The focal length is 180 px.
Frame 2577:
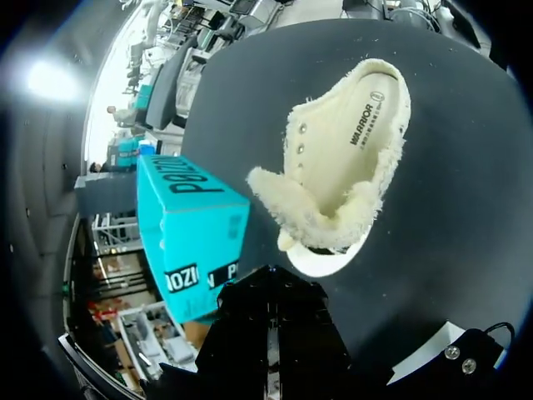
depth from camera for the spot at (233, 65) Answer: About 34.0 cm.
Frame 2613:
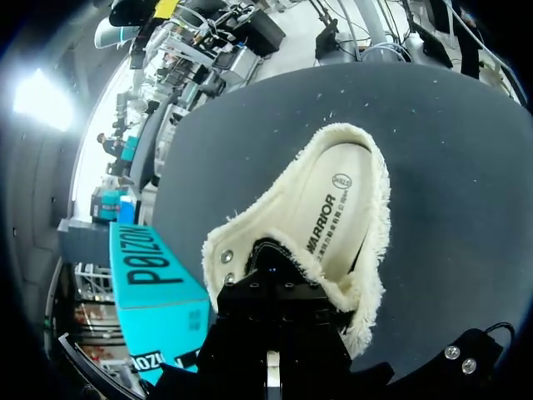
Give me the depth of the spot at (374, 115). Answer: It's 14.2 cm away.
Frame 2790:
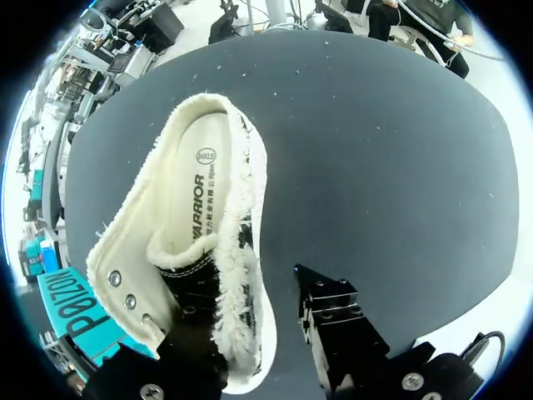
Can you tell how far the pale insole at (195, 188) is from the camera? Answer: Maybe 11.1 cm.
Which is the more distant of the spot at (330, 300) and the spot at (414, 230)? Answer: I think the spot at (414, 230).
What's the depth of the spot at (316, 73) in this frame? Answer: Depth: 13.2 cm.
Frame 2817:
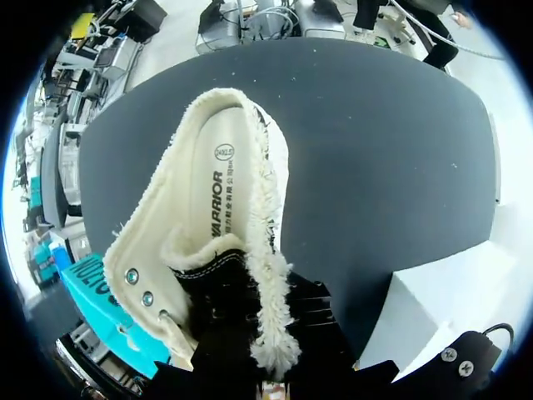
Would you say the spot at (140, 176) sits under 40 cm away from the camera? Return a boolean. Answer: true
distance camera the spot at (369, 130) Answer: It's roughly 19.2 cm from the lens.
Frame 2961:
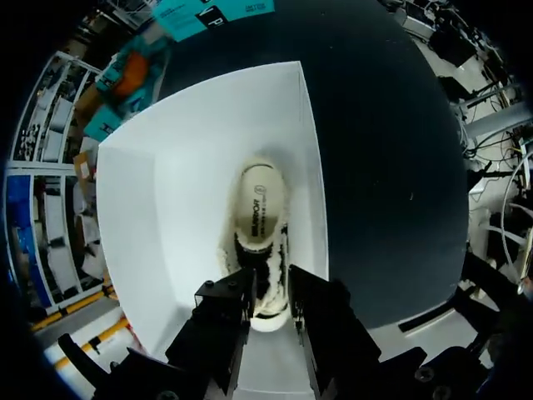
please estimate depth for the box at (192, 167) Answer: The camera is 28.1 cm from the box at (192, 167).
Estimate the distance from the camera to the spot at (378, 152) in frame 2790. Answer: Somewhere near 12.7 cm.
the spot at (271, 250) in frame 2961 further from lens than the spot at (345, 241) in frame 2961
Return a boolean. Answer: false
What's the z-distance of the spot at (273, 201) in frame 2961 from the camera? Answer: It's 23.7 cm away.
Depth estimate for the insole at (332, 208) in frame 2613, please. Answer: Approximately 11.7 cm.
